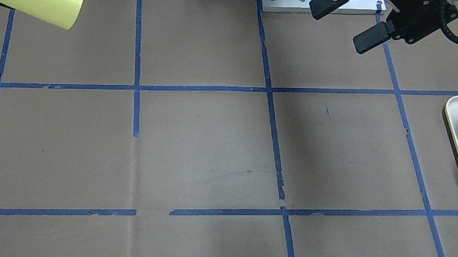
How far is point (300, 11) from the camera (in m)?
1.072
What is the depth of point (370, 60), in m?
1.031
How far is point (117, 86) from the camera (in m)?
0.970
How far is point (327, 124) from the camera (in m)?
0.947
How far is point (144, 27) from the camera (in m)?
1.033
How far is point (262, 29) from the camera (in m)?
1.048
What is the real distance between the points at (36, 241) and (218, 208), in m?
0.288
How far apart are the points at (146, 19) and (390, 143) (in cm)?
50.4
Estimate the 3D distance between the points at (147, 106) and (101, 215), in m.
0.216
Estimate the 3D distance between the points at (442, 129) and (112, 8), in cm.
64.9
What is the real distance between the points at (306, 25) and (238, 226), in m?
0.444
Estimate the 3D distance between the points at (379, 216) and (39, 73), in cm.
63.6
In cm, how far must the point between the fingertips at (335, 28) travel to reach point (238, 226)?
38.5
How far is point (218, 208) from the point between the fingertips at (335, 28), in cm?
38.5
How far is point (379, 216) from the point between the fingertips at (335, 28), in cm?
41.8
